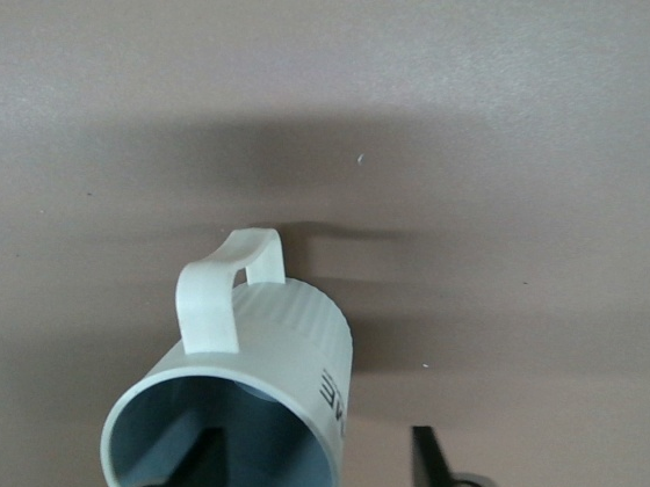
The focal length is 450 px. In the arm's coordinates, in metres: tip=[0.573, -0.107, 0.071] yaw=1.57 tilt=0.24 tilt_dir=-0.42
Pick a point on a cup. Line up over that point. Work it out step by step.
Cup: pixel (257, 368)
Going straight down, the gripper lands at: (341, 341)
Offset right in the picture ≈ -0.019 m
Offset up in the picture ≈ 0.035 m, ignoring height (the point only appears below the landing spot because of the viewpoint)
Picture right, in the arm's axes = (cos(yaw), sin(yaw)) = (cos(1.57), sin(1.57)) = (0.001, 1.000)
Picture up, in the arm's axes = (-sin(yaw), cos(yaw)) = (-1.000, 0.001)
Move = offset right · picture right + offset up · picture up = -0.019 · (0.001, 1.000) + 0.035 · (-1.000, 0.001) = (-0.035, -0.019) m
Goal = tip + move = (0.573, -0.107) + (-0.035, -0.019) = (0.538, -0.126) m
Length of the move = √((-0.035)² + (-0.019)²) = 0.040 m
Lined up already (within 0.02 m)? 0.040 ≥ 0.02, so no
